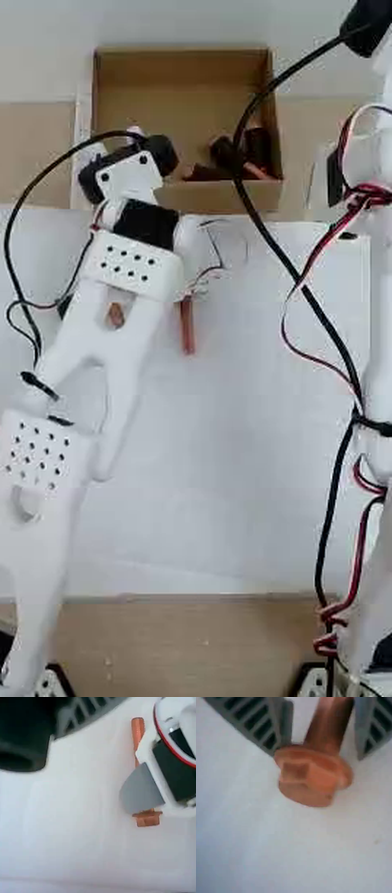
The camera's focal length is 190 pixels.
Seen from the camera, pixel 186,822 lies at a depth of 258 millimetres.
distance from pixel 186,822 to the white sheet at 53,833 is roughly 192 millimetres
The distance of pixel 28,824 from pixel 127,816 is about 150 millimetres.
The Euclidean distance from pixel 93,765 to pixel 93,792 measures 39 millimetres.
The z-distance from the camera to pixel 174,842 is 261 millimetres.
